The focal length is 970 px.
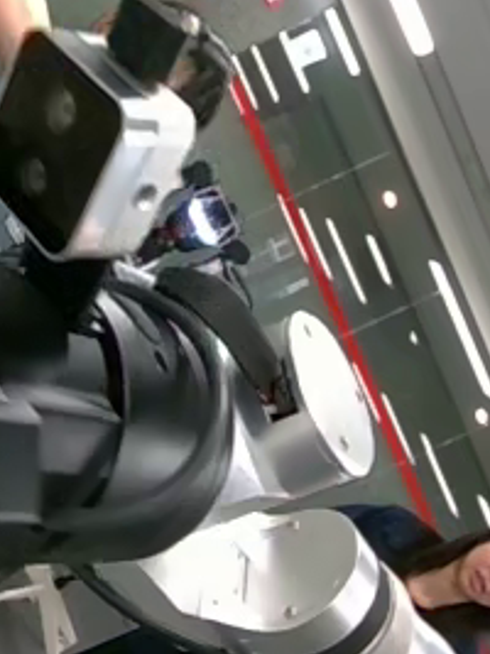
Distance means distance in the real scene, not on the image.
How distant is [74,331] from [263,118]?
5.741m

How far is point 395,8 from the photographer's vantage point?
16.947 feet

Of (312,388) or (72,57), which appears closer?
(72,57)

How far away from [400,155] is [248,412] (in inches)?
230.57

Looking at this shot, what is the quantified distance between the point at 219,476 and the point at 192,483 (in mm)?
15

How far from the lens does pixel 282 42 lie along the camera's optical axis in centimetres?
580.9

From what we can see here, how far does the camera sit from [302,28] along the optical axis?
5.814 meters

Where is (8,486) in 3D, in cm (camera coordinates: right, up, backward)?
(-4.7, -3.2, -19.1)

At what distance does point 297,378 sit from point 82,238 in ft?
0.451

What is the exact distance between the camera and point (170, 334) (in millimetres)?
288

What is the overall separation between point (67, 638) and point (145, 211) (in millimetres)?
3780

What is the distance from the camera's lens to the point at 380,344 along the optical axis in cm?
615.2

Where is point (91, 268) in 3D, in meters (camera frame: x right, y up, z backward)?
(-0.038, 0.015, -0.237)

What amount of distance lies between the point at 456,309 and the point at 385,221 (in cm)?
73.9

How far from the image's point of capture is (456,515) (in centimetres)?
638.7

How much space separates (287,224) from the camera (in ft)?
19.522

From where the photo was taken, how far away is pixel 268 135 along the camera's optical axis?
230.88 inches

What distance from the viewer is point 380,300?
6.109 m

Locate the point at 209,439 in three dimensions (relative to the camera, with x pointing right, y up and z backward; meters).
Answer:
(-0.010, -0.031, -0.270)
